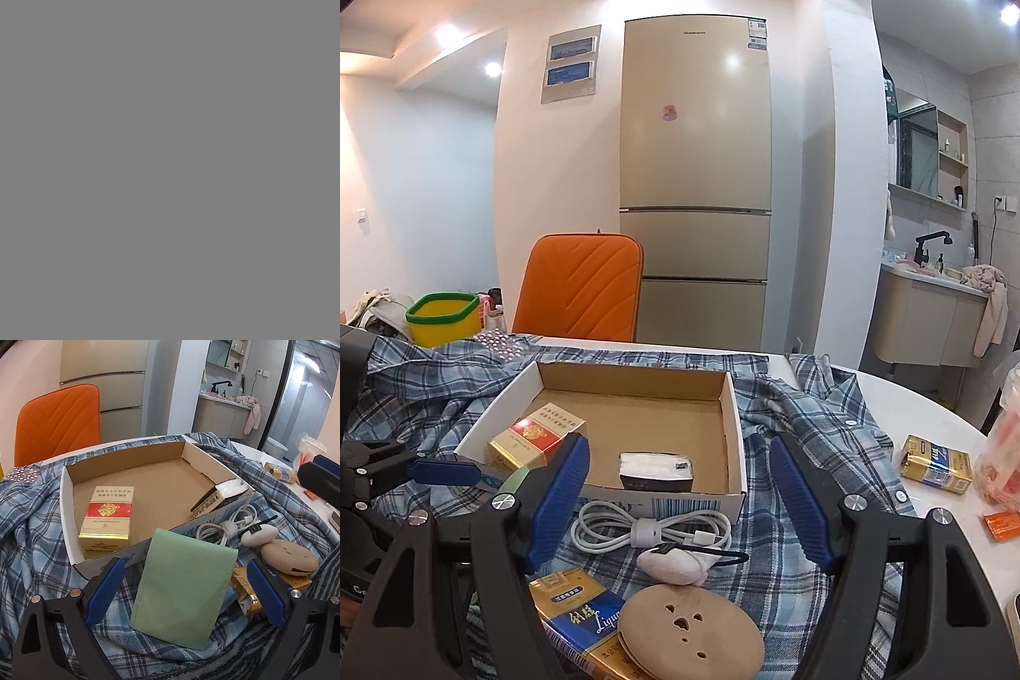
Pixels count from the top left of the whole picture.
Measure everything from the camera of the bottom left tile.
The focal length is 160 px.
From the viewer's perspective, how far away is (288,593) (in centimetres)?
5.7

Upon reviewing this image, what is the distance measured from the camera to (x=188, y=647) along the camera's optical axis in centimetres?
9.6

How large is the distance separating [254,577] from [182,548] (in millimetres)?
57

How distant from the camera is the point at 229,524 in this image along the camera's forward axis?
185 millimetres

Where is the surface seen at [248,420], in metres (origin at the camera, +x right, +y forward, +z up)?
(0.834, 1.410, 0.990)

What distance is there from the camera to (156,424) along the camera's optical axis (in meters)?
1.301

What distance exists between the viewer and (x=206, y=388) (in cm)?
137.2

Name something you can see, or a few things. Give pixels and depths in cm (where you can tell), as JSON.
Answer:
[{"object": "open cardboard box", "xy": [143, 486], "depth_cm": 25.3}, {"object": "flat green fabric pouch", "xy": [185, 583], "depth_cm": 11.2}, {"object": "white-topped pack", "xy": [219, 496], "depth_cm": 16.0}, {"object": "red-and-gold cigarette pack", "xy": [106, 517], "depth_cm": 16.8}, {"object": "blue plaid shirt", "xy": [22, 536]}]

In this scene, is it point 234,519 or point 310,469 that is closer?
point 310,469

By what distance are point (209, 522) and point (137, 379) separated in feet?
3.286

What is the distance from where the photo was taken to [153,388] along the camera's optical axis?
114.7 centimetres

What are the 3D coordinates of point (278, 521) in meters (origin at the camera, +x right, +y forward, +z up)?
(0.179, 0.223, -0.018)

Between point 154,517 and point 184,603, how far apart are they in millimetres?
123

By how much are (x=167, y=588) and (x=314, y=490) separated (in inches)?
5.01

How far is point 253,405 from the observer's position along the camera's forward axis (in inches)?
50.62

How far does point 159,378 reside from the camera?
1025mm

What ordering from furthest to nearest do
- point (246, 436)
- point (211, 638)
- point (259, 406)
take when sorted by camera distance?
1. point (246, 436)
2. point (259, 406)
3. point (211, 638)

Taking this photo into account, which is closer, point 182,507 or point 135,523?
point 135,523
